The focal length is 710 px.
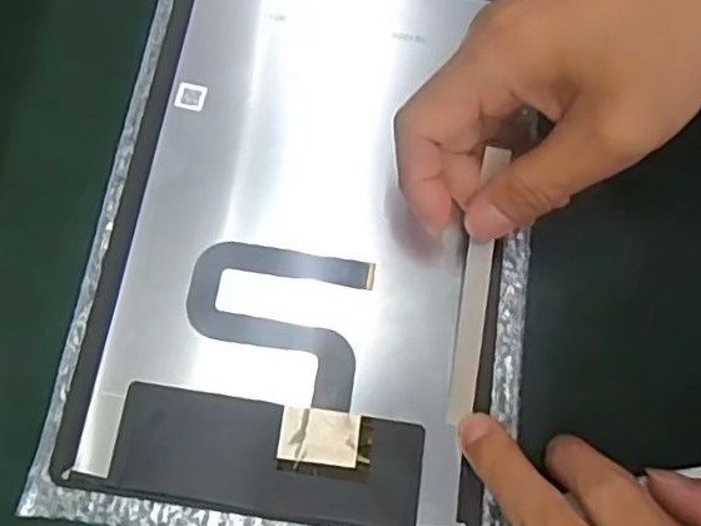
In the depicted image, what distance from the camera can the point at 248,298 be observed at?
0.952 feet

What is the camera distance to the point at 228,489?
0.885 ft

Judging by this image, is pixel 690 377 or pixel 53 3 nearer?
pixel 690 377

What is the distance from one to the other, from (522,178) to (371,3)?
13.2 centimetres

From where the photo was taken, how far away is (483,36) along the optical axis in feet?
0.79

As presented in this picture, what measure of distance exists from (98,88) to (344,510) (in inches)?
8.50

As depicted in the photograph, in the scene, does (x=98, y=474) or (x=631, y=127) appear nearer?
(x=631, y=127)

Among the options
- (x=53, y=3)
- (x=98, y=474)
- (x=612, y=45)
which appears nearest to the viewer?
(x=612, y=45)

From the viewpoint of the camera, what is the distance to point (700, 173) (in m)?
0.32

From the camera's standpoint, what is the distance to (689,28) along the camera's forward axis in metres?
0.23

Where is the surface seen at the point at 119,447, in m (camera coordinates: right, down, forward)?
(-0.088, 0.070, 0.272)

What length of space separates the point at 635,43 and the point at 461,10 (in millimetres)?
119

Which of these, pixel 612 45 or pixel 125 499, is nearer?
pixel 612 45

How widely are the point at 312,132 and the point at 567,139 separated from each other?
4.58 inches

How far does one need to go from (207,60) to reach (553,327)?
194 millimetres

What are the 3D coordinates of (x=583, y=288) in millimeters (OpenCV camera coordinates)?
(102, 11, 310)

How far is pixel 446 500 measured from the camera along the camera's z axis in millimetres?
274

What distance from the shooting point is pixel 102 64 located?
1.082 ft

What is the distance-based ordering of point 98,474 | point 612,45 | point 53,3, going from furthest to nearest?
point 53,3, point 98,474, point 612,45

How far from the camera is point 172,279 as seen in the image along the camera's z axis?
11.44 inches

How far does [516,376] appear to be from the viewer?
0.954 ft

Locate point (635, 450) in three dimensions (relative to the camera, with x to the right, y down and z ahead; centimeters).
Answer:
(11.3, 7.4, 28.5)

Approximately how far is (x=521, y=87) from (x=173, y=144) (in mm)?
150
